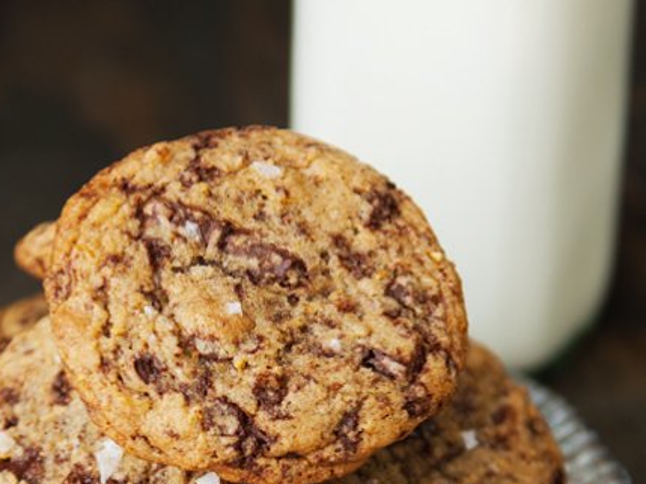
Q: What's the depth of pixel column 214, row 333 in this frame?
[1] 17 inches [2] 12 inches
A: [1]
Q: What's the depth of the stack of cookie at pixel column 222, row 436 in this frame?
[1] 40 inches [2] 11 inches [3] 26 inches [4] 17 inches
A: [4]
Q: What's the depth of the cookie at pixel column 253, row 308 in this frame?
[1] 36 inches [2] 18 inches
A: [2]
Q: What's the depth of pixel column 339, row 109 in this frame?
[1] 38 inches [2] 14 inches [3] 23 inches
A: [3]
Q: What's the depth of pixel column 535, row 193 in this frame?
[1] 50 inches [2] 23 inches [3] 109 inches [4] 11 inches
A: [2]
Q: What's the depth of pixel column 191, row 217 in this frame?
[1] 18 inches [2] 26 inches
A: [1]
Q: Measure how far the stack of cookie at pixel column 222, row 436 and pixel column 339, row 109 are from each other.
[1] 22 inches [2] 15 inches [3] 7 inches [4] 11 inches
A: [3]
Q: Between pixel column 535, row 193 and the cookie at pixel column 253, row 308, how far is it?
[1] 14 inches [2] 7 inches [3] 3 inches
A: [2]
